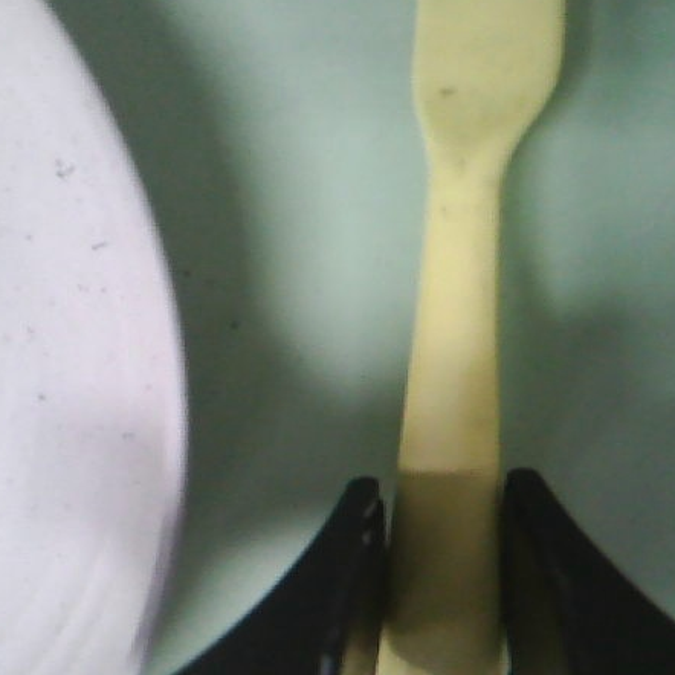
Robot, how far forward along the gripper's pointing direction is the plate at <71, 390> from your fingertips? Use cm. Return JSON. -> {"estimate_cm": 1.9}
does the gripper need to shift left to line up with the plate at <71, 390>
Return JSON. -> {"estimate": true}
